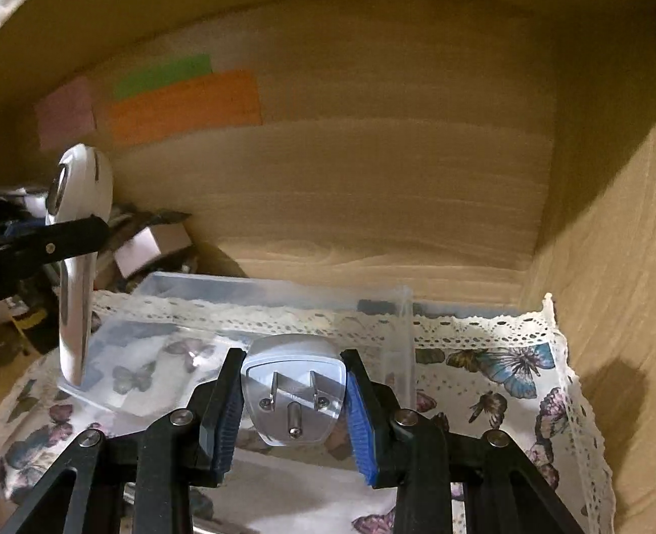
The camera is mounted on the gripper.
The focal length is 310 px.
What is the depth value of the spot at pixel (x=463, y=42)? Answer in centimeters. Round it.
Approx. 22 cm
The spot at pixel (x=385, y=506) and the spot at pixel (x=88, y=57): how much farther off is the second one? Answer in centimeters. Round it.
Approx. 7 cm
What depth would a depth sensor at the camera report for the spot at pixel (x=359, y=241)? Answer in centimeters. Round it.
Approx. 35 cm
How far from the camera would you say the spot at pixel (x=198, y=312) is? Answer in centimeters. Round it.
Approx. 32 cm
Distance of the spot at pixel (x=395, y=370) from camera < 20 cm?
No
